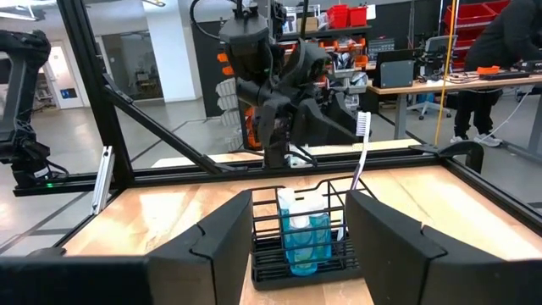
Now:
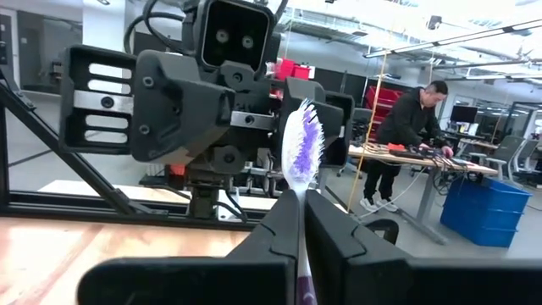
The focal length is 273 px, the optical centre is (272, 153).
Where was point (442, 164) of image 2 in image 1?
out of view
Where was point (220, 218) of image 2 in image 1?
[292, 165]
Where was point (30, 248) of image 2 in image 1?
[155, 205]
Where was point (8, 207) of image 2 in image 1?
[134, 180]
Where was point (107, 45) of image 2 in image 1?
[172, 43]
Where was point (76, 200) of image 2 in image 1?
[178, 169]
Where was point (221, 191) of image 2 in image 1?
[290, 144]
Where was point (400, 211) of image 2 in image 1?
[505, 144]
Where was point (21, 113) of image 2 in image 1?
[125, 107]
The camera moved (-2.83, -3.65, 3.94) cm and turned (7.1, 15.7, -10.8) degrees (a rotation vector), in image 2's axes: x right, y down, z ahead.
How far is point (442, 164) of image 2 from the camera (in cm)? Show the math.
Same point in image 1: out of view, so can't triangulate
Estimated depth ≈ 240.2 cm
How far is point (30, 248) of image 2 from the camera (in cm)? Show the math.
Same point in image 1: (155, 205)
Lens distortion: small
With the camera's turn undone = (155, 205) rotated by (-7.1, -15.7, 10.8) degrees = (33, 218)
Disparity in y = 218 − 248 = -30 px
Pixels from centre = 218 − 153 = 65 px
Depth = (focal length × move down − pixels from centre × move ahead) / disparity = (273 × (-3.65) − 65 × 3.94) / (-30) = (-996.45 − 256.1) / (-30) = -1252.55 / (-30) = 41.8 cm
